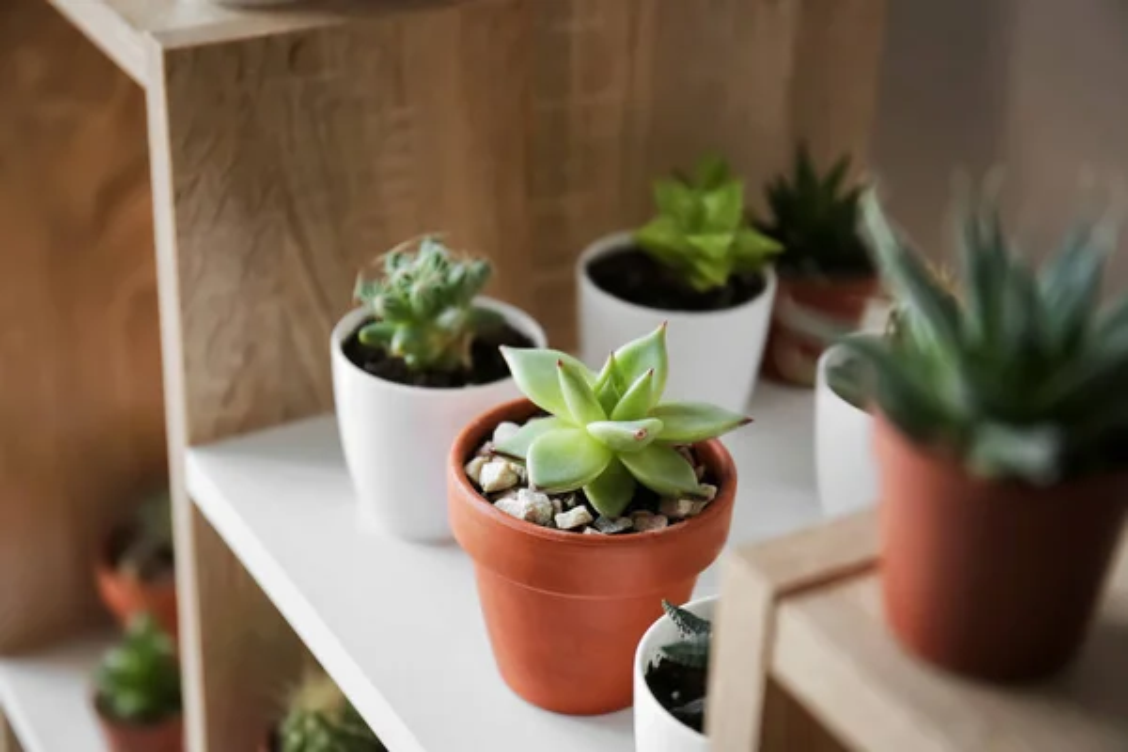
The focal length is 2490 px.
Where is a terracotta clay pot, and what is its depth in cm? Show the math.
Pixel: (576, 581)
Edge pixels: (478, 578), (692, 589)
Span in the image = √((692 − 478)² + (589 − 578)²) = 214 px
True span ≈ 6.4 cm
Depth = focal length × true span ÷ span in the image = 2490 × 6.4 ÷ 214 = 74.5 cm
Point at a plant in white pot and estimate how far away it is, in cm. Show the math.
Pixel: (418, 380)
Edge pixels: (388, 527), (444, 249)
Span in the image = √((444 − 388)² + (527 − 249)²) = 284 px
True span ≈ 9.4 cm
Depth = focal length × true span ÷ span in the image = 2490 × 9.4 ÷ 284 = 82.4 cm
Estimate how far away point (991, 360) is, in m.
0.56
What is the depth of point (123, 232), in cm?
106.9
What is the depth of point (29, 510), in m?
1.10
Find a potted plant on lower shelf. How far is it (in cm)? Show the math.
Pixel: (589, 516)
Edge pixels: (548, 707), (630, 343)
Span in the image = √((630 − 548)² + (707 − 343)²) = 373 px
True span ≈ 11.1 cm
Depth = focal length × true span ÷ span in the image = 2490 × 11.1 ÷ 373 = 74.1 cm
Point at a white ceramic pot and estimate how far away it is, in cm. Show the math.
Pixel: (408, 433)
Edge pixels: (373, 521), (480, 297)
Span in the image = √((480 − 373)² + (521 − 297)²) = 248 px
True span ≈ 8.2 cm
Depth = focal length × true span ÷ span in the image = 2490 × 8.2 ÷ 248 = 82.3 cm
